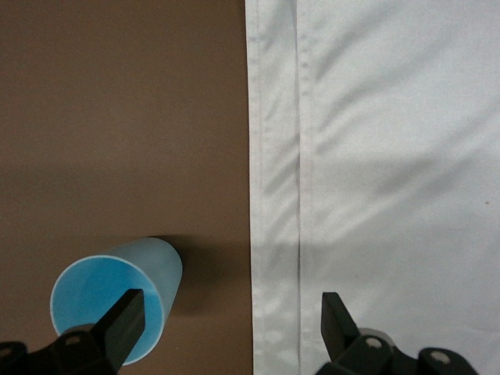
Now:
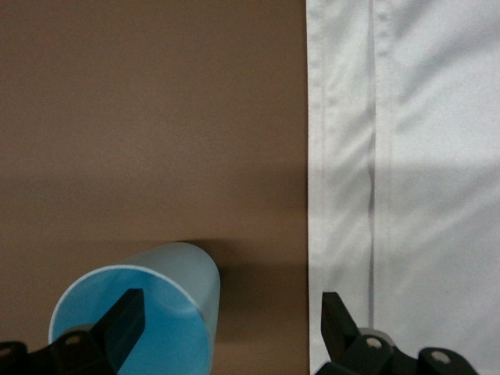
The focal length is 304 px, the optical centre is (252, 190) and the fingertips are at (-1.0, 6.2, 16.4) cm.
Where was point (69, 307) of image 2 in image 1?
[63, 288]
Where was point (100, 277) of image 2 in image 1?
[86, 265]
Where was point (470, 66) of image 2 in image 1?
[372, 103]
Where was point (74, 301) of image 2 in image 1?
[66, 283]
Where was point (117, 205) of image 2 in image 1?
[100, 204]
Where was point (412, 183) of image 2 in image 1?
[329, 193]
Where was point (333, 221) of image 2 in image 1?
[268, 222]
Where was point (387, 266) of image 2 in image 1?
[310, 257]
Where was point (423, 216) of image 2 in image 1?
[337, 218]
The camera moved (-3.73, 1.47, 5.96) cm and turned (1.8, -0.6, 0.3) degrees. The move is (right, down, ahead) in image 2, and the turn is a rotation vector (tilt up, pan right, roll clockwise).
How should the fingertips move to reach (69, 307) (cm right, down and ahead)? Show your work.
Same point in image 1: (63, 288)
Lens distortion: small
Corrected for the turn = (63, 288) rotated by (-1.8, 0.6, -0.3) degrees = (66, 299)
Parallax in y = 299 - 307 = -8 px, too small to triangulate
Estimated depth ≈ 14.6 cm
Right of the camera = (x - centre x) · depth / focal length = (69 - 252) · 14.6 / 304 = -8.8 cm
Down from the camera = (y - centre y) · depth / focal length = (307 - 190) · 14.6 / 304 = 5.6 cm
Offset = (right, down, depth) - fingertips = (-8.8, 5.6, 14.6) - (-1.0, 6.2, 16.4) = (-7.8, -0.6, -1.8) cm
Between the fingers? no
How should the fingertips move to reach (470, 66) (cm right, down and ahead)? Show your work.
Same point in image 1: (372, 103)
Lens distortion: small
Corrected for the turn = (372, 103) rotated by (-1.8, 0.6, -0.3) degrees = (374, 112)
Parallax in x = 374 - 470 = -96 px
Pixels from centre = 374 - 252 = 122 px
Depth = (focal length · move right - pixels from centre · move ahead) / parallax = (304 · (-3.73) - 122 · 5.96) / (-96) = (-1133.92 - 727.12) / (-96) = -1861.04 / (-96) = 19.4 cm
Right of the camera ≈ 14.1 cm
Down from the camera ≈ -8.1 cm
Offset = (right, down, depth) - fingertips = (14.1, -8.1, 19.4) - (-1.0, 6.2, 16.4) = (15.1, -14.3, 3.0) cm
Between the fingers? no
